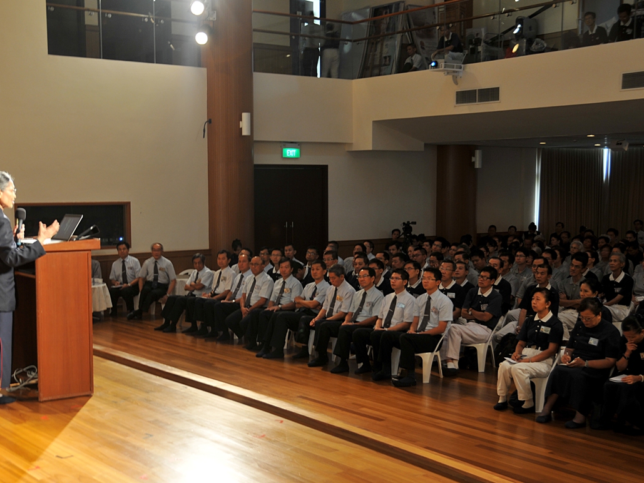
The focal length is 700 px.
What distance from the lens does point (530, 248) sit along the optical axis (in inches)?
420

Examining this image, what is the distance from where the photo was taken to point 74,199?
964 cm

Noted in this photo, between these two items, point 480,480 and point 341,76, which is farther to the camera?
point 341,76

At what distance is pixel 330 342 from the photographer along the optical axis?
24.3 feet

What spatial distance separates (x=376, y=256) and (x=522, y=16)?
12.5ft

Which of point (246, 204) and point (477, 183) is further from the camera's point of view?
point (477, 183)

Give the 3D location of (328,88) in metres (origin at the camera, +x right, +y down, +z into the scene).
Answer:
(0.10, -2.54, 11.66)

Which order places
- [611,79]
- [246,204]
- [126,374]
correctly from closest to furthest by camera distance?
[126,374] → [611,79] → [246,204]

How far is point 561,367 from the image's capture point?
4818mm

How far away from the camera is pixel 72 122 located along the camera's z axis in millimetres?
9582

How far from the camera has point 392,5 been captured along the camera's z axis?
11.7 m

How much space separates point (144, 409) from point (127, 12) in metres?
6.86

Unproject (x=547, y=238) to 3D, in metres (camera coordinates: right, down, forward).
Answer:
(5.18, -0.06, 16.12)

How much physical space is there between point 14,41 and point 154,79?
1.93m

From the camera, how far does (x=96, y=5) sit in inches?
375

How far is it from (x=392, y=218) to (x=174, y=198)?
14.5ft

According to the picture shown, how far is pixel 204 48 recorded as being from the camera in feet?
34.6

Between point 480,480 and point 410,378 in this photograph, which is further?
point 410,378

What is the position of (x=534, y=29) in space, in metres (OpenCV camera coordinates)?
(2.78, -2.78, 9.21)

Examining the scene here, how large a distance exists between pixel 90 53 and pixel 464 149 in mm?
7322

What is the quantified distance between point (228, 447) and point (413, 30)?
8.18 meters

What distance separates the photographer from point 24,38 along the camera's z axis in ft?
30.1

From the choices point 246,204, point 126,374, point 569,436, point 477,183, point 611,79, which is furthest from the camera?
point 477,183
